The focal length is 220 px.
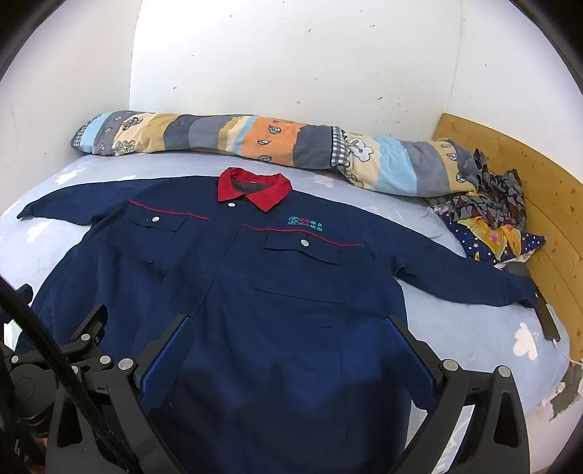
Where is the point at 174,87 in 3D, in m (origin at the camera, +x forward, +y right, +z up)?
(0.936, -0.666, 0.959)

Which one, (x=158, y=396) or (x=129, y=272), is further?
(x=129, y=272)

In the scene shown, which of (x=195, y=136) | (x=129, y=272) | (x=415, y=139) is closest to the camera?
(x=129, y=272)

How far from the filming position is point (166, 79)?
89.5cm

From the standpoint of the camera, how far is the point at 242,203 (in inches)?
17.49

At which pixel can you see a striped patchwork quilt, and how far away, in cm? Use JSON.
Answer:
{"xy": [254, 142], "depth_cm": 65.8}

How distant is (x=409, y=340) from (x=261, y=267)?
252 millimetres

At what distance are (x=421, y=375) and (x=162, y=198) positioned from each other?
50.8 cm

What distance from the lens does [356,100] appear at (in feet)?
3.24

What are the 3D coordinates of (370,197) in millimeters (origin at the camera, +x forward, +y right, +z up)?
(618, 244, 155)

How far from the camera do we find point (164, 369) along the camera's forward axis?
72mm

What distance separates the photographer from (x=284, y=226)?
400mm

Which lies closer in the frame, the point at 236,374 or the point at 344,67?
the point at 236,374

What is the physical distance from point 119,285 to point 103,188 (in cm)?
41.3

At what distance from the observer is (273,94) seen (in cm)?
99.7

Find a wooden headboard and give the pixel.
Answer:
(547, 204)

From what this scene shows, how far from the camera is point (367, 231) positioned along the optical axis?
0.44 m

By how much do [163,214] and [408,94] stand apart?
135.6cm

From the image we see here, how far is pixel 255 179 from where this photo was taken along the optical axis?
1.850 ft
